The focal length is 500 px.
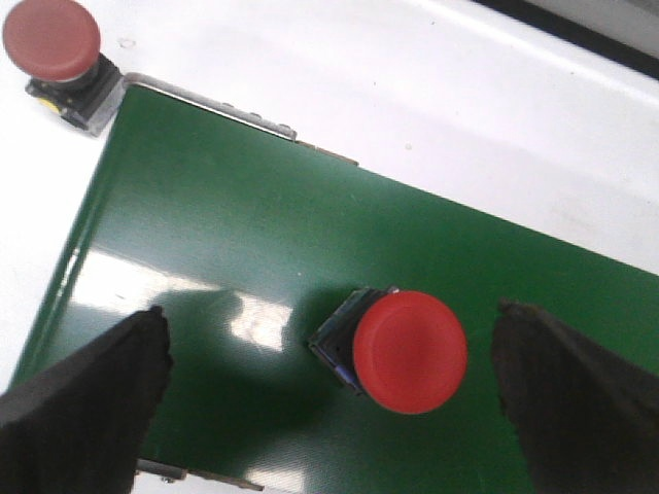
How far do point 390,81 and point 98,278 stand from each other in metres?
0.216

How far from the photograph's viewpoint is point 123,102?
227 mm

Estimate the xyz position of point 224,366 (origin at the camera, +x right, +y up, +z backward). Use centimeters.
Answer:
(-4.5, -6.1, -21.7)

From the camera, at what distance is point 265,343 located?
223 millimetres

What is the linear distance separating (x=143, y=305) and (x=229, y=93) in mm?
148

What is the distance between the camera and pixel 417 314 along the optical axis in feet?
0.513

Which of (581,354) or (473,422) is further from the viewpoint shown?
(473,422)

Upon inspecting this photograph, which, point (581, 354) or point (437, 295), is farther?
point (437, 295)

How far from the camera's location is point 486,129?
34.3 centimetres

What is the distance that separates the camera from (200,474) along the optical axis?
0.210 metres

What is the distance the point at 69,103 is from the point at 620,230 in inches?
13.84

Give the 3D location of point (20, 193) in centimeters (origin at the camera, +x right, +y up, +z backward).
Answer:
(-16.6, 1.6, -27.2)

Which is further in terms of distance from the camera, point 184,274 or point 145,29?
point 145,29

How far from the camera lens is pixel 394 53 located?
336 mm

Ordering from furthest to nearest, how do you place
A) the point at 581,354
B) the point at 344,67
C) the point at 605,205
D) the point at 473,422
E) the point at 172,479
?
the point at 605,205
the point at 344,67
the point at 473,422
the point at 172,479
the point at 581,354

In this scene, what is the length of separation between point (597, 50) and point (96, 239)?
0.360 meters

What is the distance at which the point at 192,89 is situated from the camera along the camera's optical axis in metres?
0.303

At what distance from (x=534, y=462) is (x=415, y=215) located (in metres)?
0.161

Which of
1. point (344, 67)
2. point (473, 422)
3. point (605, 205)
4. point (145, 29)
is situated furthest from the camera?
point (605, 205)

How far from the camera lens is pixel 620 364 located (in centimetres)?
7.8

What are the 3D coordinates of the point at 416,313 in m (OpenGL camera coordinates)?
(0.027, -0.028, -0.156)

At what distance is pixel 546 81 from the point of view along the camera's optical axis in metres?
0.359

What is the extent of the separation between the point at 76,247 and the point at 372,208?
0.131m
